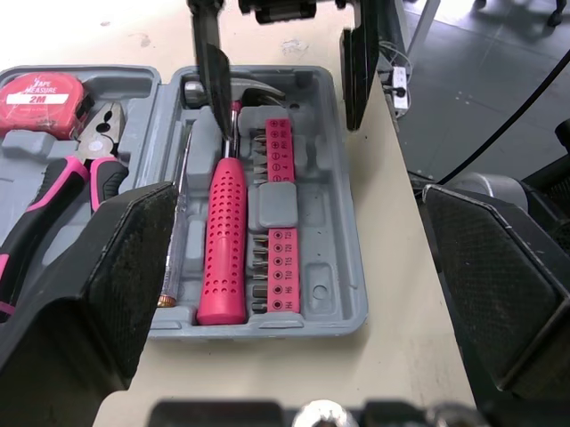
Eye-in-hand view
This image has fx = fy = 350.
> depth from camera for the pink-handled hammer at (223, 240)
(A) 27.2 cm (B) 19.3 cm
(B)
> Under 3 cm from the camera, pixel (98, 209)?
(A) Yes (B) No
(B)
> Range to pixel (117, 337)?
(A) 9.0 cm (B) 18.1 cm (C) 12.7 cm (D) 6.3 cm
(D)
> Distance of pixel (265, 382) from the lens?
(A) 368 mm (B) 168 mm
(B)
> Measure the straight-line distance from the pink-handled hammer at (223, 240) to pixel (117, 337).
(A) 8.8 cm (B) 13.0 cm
(B)
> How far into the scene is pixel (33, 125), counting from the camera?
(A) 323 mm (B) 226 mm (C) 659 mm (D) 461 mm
(B)
